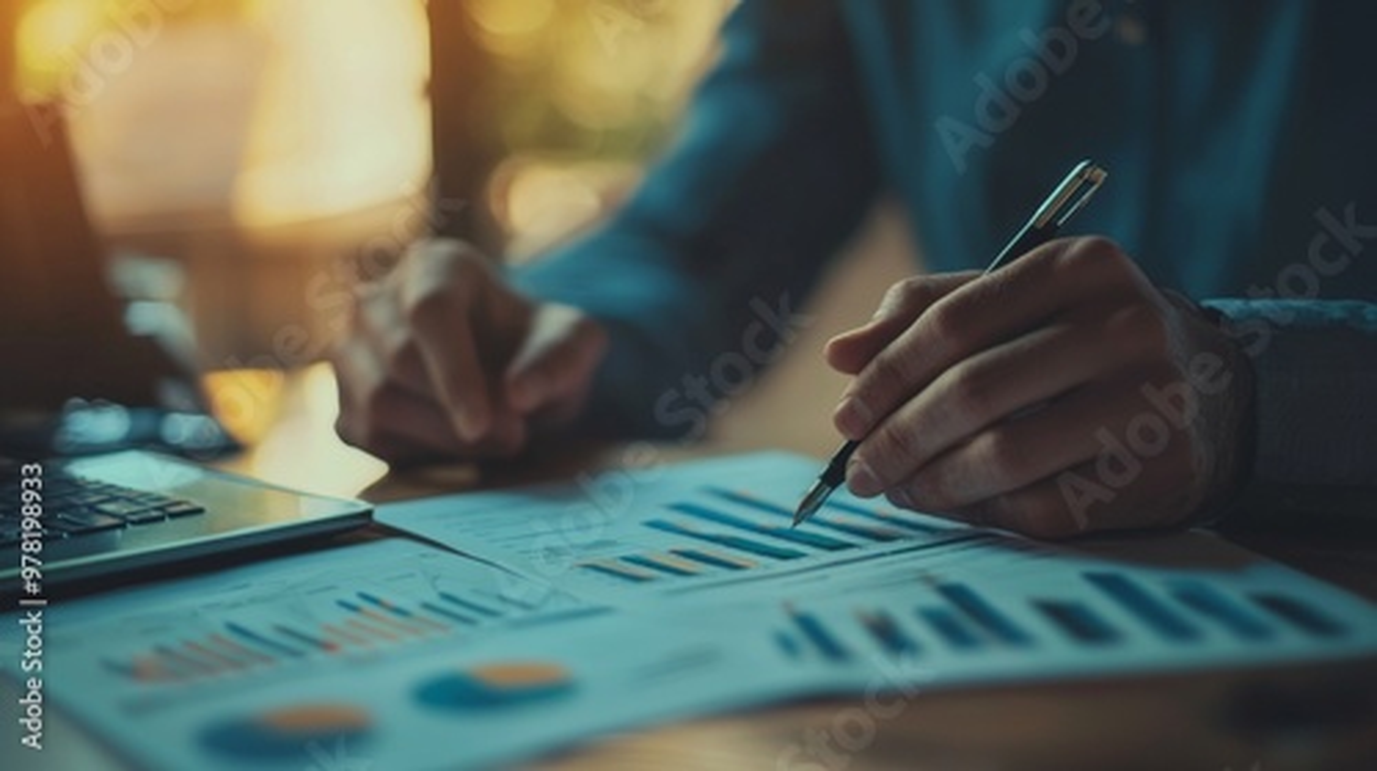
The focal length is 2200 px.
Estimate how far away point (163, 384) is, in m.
0.791
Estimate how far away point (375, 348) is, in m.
0.715
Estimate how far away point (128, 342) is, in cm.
78.7
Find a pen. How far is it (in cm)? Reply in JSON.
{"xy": [1012, 251], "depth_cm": 58.4}
